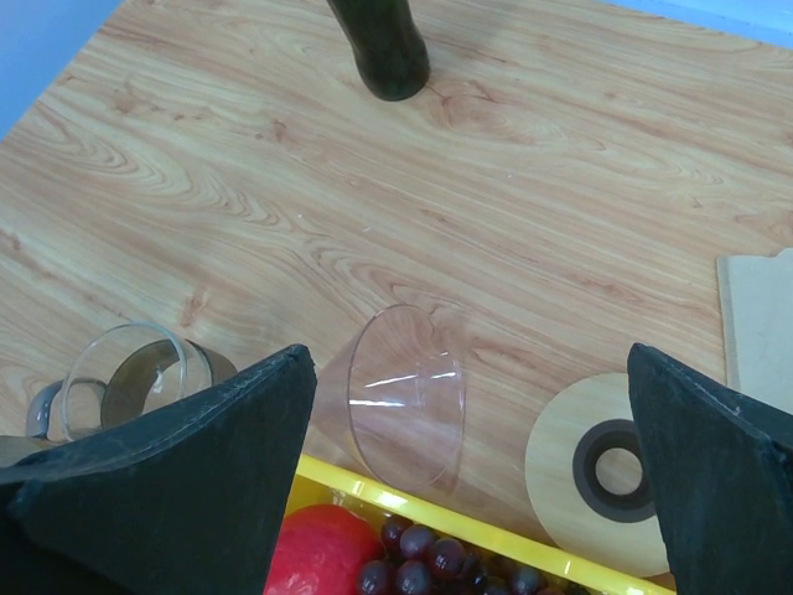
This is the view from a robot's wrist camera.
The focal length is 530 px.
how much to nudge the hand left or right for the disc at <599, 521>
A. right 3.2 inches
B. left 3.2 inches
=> A
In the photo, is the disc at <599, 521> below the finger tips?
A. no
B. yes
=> B
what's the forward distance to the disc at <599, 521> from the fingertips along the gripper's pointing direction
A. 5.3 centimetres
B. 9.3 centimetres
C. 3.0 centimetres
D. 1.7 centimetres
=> D
